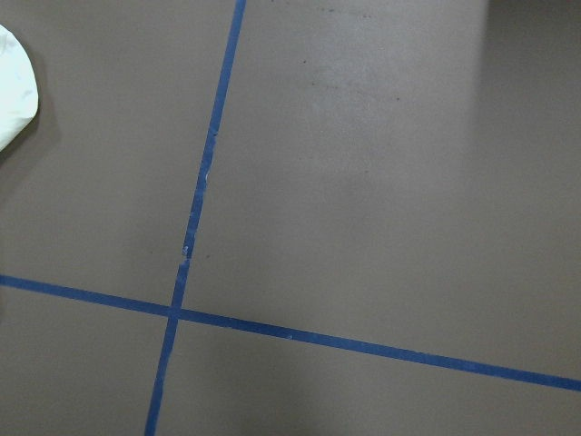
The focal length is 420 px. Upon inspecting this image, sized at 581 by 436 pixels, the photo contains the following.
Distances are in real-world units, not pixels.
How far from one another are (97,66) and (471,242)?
1.335ft

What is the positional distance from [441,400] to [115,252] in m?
0.335

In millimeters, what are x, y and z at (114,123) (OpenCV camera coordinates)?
(-175, -92, 415)

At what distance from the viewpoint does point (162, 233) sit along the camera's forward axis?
0.404 metres

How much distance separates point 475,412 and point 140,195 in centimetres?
37.5

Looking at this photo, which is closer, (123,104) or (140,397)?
(140,397)

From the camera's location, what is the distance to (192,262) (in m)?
0.401

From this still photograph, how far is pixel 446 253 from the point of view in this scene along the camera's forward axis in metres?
0.399

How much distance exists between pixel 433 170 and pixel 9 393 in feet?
1.488

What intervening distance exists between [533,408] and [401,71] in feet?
1.121

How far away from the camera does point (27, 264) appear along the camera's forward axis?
402 mm

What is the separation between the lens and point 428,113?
1.352 feet

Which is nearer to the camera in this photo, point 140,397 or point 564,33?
point 140,397

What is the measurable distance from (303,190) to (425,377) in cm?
20.8

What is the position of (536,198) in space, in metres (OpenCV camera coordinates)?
(0.236, -0.017, 0.403)

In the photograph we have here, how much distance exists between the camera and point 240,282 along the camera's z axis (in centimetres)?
39.8

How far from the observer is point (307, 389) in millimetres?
389

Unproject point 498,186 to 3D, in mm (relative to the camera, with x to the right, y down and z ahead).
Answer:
(200, -29, 404)

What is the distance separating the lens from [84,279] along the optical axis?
1.313 ft

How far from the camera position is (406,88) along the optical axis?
1.361 ft
